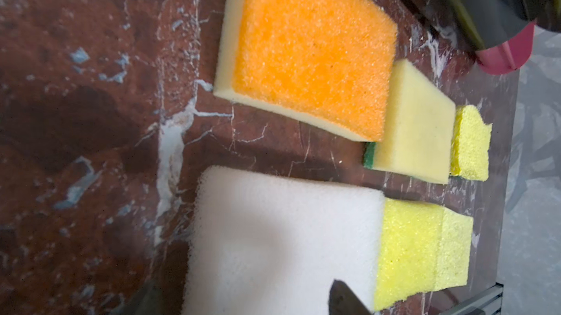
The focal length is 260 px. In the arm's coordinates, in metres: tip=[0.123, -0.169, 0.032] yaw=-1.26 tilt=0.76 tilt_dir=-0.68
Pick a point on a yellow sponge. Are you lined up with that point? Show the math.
Yellow sponge: pixel (409, 250)
Going straight down, the gripper lands at: (232, 287)
Error right in the image ≈ 0.167 m
Error up in the image ≈ -0.035 m, ignoring height (the point only appears above the landing spot because of the viewpoint)
Image right, in the arm's axes = (cos(yaw), sin(yaw)) = (cos(-1.26), sin(-1.26)) = (0.306, -0.952)
Image up, in the arm's axes = (-sin(yaw), cos(yaw)) = (0.952, 0.306)
Move = error right * image right + error up * image up = 0.167 * (0.306, -0.952) + (-0.035) * (0.952, 0.306) = (0.018, -0.170) m
Target = tip + move = (0.123, -0.169) + (0.018, -0.170) = (0.141, -0.339) m
Distance to move = sqrt(0.018^2 + (-0.170)^2) = 0.171 m
Lined up (within 0.02 m)? 0.171 >= 0.02, so no
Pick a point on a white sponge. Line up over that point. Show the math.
White sponge: pixel (274, 250)
Going straight down, the gripper lands at: (232, 287)
Error right in the image ≈ 0.020 m
Error up in the image ≈ 0.008 m
Image right, in the arm's axes = (cos(yaw), sin(yaw)) = (cos(-1.26), sin(-1.26)) = (0.306, -0.952)
Image up, in the arm's axes = (-sin(yaw), cos(yaw)) = (0.952, 0.306)
Move = error right * image right + error up * image up = 0.020 * (0.306, -0.952) + 0.008 * (0.952, 0.306) = (0.014, -0.017) m
Target = tip + move = (0.123, -0.169) + (0.014, -0.017) = (0.137, -0.186) m
Distance to move = sqrt(0.014^2 + (-0.017)^2) = 0.022 m
Already lined up (within 0.02 m)? 0.022 >= 0.02, so no
